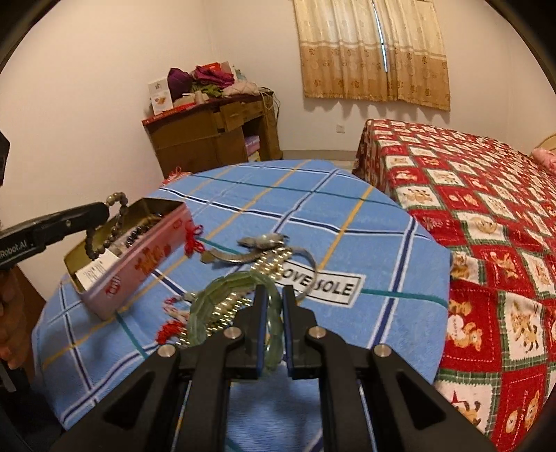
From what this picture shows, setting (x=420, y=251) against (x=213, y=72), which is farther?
(x=213, y=72)

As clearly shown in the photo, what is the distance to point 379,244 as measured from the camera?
201 millimetres

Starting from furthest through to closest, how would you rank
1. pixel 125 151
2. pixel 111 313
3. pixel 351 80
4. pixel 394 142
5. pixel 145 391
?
pixel 351 80 → pixel 125 151 → pixel 394 142 → pixel 111 313 → pixel 145 391

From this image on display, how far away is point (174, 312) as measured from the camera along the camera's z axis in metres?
0.19

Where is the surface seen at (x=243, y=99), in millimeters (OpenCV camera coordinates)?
(-210, -1027, 1339)

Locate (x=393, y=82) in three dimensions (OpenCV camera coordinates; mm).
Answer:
(1125, -1418, 1327)

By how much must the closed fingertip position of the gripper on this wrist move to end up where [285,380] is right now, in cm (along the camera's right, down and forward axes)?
(0.8, 6.1, -0.8)

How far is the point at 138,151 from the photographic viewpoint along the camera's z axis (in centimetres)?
117.9

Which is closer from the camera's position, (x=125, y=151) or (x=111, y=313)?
(x=111, y=313)

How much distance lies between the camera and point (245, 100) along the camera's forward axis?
4.485 feet

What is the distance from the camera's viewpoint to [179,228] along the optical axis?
10.97 inches

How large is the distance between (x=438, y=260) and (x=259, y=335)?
0.17 meters

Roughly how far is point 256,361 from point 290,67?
232.9 cm

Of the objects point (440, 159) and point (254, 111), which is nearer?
point (440, 159)

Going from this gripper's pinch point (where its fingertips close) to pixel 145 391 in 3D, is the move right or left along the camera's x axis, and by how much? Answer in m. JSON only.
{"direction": "left", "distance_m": 0.043}

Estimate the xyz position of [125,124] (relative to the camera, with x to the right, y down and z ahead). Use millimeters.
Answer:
(-966, -744, 1010)

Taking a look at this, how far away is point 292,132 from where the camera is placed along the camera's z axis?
2.10m

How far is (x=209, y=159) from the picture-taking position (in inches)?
48.94

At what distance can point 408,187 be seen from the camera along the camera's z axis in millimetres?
340

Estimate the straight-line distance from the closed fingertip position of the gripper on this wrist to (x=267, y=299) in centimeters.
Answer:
2.4

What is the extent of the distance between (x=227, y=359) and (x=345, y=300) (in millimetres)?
129

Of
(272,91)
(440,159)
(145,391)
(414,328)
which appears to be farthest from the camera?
(272,91)

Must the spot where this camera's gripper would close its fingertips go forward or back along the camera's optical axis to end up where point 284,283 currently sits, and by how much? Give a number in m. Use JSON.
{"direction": "forward", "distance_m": 0.074}

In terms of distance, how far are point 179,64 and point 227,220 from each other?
1.88m

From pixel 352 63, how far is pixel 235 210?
203.2cm

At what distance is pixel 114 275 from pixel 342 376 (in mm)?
247

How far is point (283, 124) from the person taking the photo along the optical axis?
2.07 m
